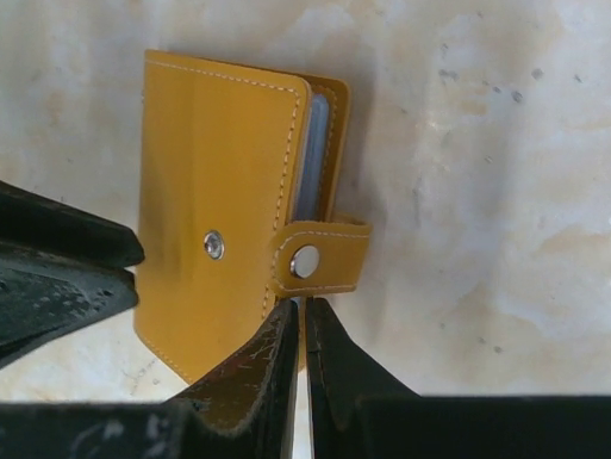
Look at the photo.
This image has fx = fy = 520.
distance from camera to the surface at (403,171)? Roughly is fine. approximately 6in
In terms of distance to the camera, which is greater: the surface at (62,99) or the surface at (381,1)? the surface at (62,99)
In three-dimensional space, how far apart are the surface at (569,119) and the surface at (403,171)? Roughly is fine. approximately 2in
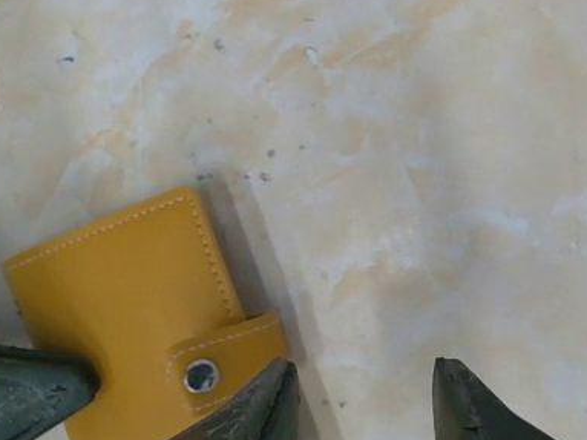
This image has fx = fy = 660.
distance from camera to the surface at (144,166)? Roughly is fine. approximately 9in
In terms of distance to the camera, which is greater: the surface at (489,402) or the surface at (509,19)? the surface at (509,19)
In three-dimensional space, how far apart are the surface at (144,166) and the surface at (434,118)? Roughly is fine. approximately 4in
